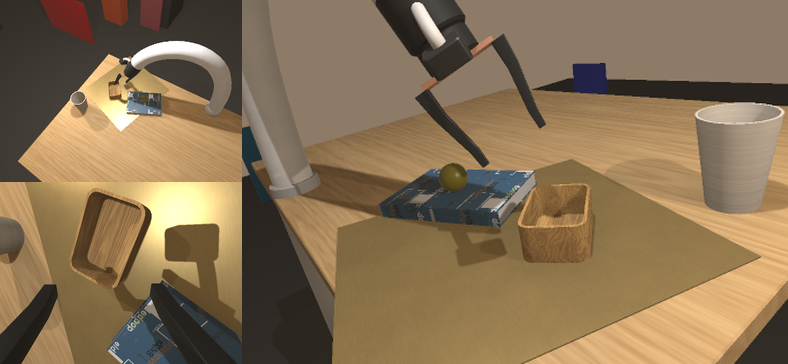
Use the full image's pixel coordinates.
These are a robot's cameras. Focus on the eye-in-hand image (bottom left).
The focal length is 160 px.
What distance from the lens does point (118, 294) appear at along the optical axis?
0.813 feet

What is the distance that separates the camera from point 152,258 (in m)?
0.216

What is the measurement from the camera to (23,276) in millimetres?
312

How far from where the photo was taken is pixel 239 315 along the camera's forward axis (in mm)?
202

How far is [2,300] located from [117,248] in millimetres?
324

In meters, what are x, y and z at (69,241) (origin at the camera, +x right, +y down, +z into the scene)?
(-0.087, -0.053, 0.252)

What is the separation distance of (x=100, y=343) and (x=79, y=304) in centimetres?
7.8

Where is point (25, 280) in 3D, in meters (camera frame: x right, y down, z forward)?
(-0.199, 0.016, 0.313)

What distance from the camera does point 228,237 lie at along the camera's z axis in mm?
183

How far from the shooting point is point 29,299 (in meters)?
0.322

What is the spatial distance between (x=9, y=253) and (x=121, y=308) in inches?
10.22

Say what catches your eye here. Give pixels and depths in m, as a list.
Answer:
- book [168,363]: 0.224 m
- tray [108,237]: 0.225 m

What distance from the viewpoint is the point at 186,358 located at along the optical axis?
0.082 meters

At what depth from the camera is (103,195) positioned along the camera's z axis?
0.630 feet
